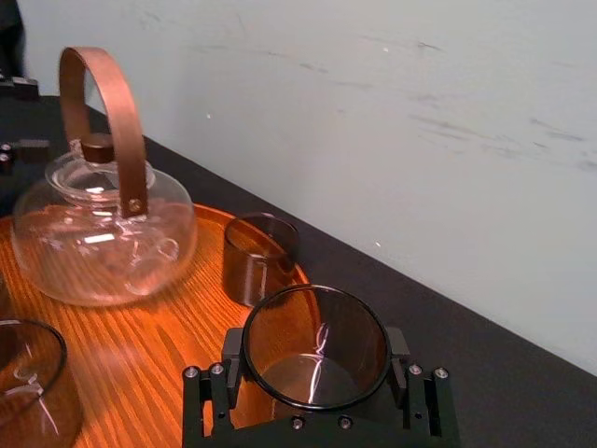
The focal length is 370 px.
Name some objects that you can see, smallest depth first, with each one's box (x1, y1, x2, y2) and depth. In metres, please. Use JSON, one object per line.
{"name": "round wooden tray", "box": [0, 205, 250, 448], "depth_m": 0.260}
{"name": "glass teapot", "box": [12, 48, 197, 306], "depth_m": 0.264}

